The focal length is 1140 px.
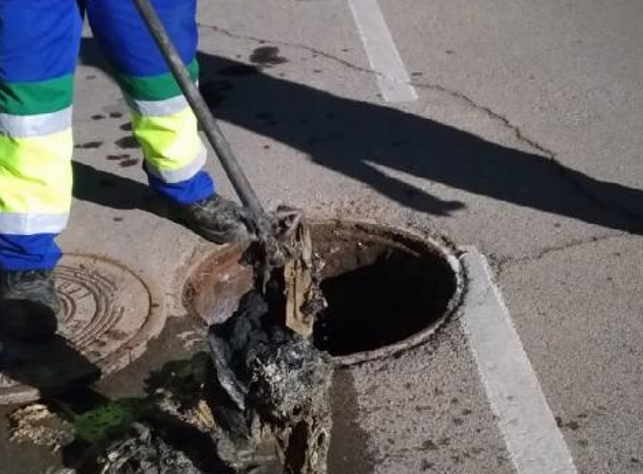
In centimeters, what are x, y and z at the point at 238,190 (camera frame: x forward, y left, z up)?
(264, 19, 11)

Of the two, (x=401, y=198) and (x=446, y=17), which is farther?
(x=446, y=17)

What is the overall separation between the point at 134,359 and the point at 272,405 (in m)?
0.89

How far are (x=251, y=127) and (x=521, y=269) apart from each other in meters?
1.61

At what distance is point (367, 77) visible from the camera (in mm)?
5550

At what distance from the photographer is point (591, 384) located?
11.0ft

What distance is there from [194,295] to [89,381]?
0.60m

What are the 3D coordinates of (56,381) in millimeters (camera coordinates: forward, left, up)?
(3302, 773, -424)

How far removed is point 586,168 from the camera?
459cm

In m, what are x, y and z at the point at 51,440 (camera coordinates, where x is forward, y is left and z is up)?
(3.14, 0.75, -0.57)

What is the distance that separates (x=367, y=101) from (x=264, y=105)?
474 millimetres

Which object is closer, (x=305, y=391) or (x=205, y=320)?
(x=305, y=391)

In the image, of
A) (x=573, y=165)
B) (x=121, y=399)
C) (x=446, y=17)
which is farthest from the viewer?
(x=446, y=17)

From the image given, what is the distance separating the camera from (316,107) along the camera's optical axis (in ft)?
17.1

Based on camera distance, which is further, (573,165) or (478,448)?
(573,165)

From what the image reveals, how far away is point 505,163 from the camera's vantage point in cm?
466

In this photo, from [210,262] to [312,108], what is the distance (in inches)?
57.2

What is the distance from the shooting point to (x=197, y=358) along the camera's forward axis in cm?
341

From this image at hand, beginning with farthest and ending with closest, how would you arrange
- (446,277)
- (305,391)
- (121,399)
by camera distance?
(446,277), (121,399), (305,391)

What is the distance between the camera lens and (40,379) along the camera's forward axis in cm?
331

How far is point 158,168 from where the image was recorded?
158 inches

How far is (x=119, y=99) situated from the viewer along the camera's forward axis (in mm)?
5321

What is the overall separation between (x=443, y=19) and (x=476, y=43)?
0.42 metres
